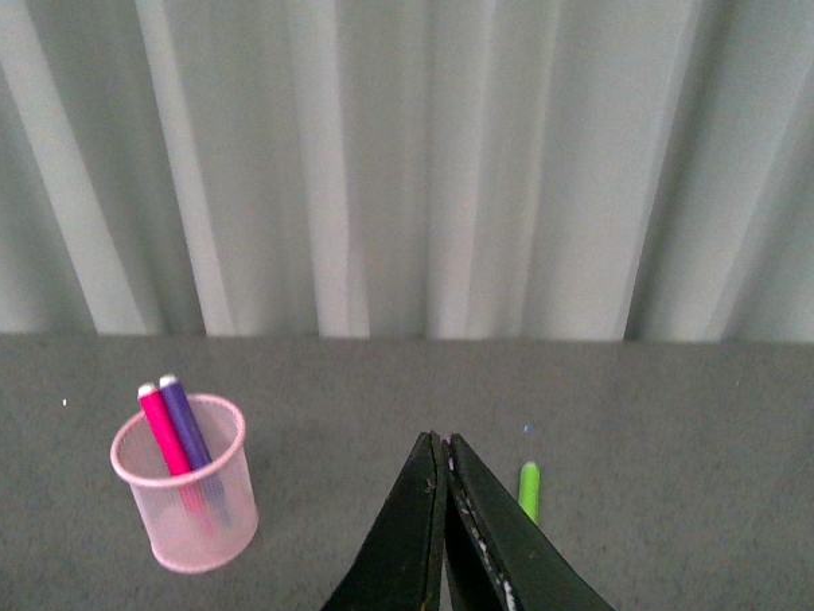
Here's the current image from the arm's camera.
the green marker at 528,491 depth along approach from fingertips: 23.2 cm
the green marker at 528,491 offset from gripper (L/R): right: 10.7 cm
the green marker at 528,491 vertical alignment error from the tool axis, hand camera: down: 25.9 cm
